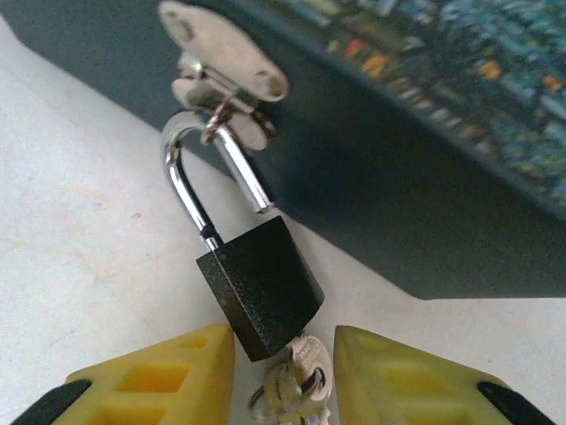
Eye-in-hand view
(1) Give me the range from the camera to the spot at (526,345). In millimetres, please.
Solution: 125
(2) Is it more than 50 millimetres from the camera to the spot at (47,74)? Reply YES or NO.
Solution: YES
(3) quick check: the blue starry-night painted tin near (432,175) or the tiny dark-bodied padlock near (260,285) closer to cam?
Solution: blue starry-night painted tin
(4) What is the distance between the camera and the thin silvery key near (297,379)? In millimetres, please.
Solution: 89
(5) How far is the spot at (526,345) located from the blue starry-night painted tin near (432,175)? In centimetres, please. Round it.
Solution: 10
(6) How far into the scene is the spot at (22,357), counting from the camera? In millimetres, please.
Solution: 95
